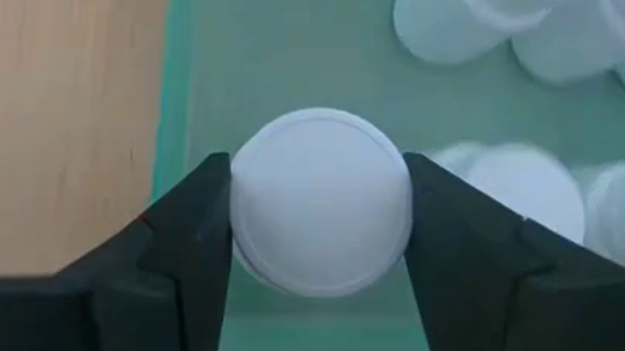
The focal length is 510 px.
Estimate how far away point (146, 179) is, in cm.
18.2
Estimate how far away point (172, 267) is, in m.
0.061
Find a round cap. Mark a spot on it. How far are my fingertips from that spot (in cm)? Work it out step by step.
Where the fingertips would meet: at (309, 191), depth ≈ 10.9 cm
Round cap: at (320, 191), depth ≈ 9.3 cm
Forward = object depth − fingertip depth = 9.3 − 10.9 = -1.6 cm
Right of the fingertips ≈ 0.1 cm
Down from the fingertips ≈ -0.3 cm
Total distance = √(forward² + right² + down²) = √((-1.6)² + 0.1² + (-0.3)²) = 1.6 cm
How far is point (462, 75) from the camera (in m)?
0.210
